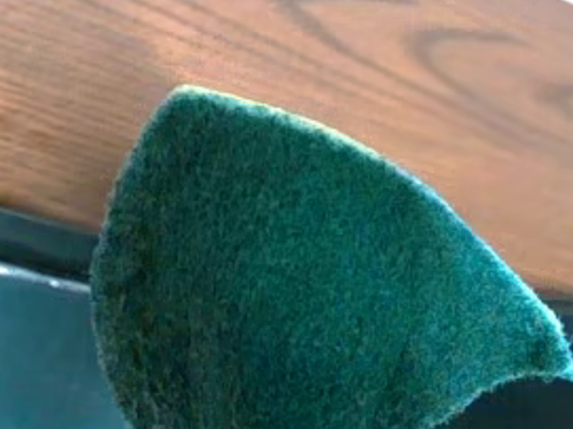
camera range to the point at 324,193 (millimeters) ... 93
camera depth of the point at 546,26 (millimeters) ... 512
direct distance the point at 265,96–the point at 500,315 (millimeters) ... 298
the point at 356,387 range from camera (millimeters) ... 87
the point at 500,315 distance to camera (millimeters) ... 93
camera range to the point at 265,96 (millimeters) ... 378
measured distance the point at 163,398 to the point at 546,26 (millimeters) ... 492
